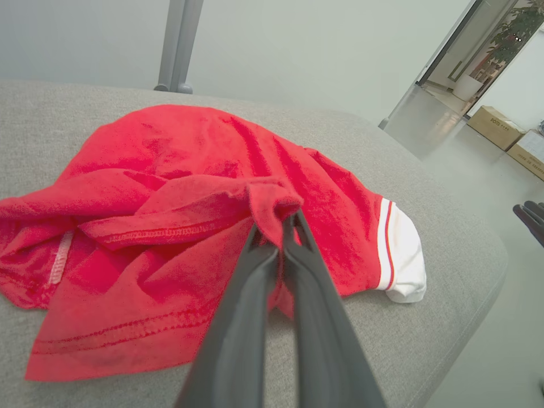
Compare the depth of the spot at (x=371, y=347) and the spot at (x=512, y=298). Which is farther? spot at (x=512, y=298)
Estimate depth: the spot at (x=357, y=258). Answer in centimeters. 24.8
Which has the lower depth value, the spot at (x=306, y=116) or the spot at (x=477, y=265)? spot at (x=477, y=265)
Work out whether the spot at (x=46, y=114) or the spot at (x=21, y=45) is the more distant one. spot at (x=21, y=45)
How far is it from the spot at (x=357, y=258) over to the spot at (x=46, y=114)? Answer in centimeters. 31.9
